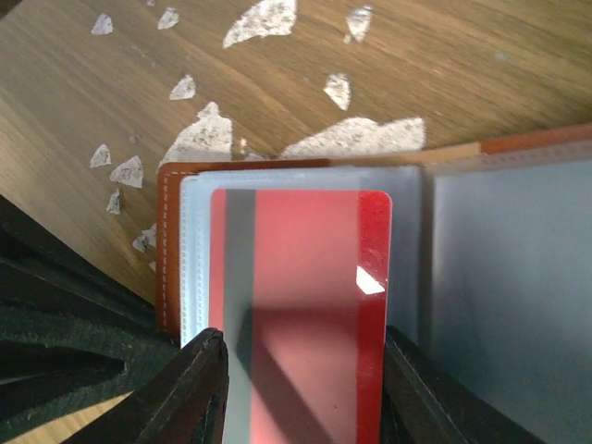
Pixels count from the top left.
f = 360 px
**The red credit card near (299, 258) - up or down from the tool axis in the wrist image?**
up

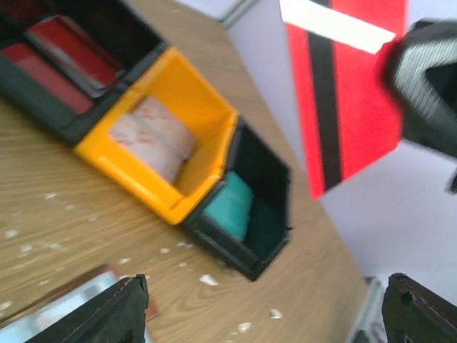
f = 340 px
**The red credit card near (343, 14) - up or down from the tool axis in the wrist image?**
up

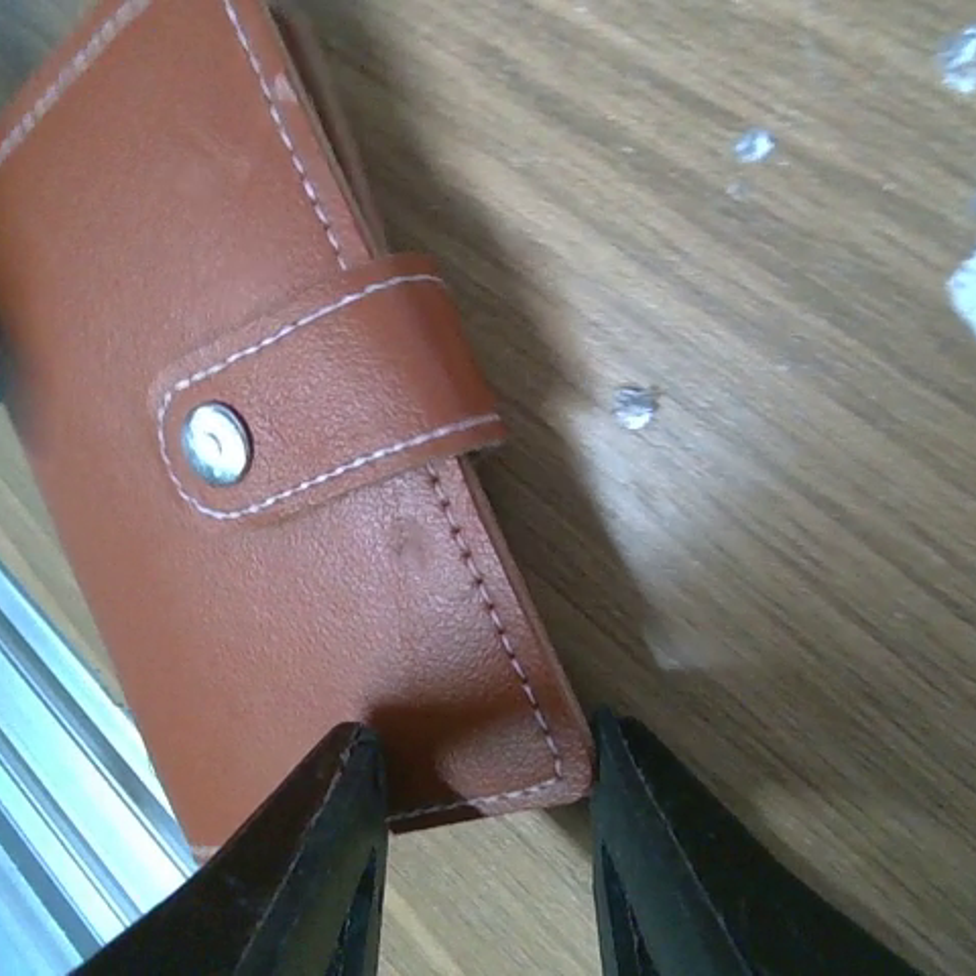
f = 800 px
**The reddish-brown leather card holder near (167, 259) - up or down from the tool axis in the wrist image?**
up

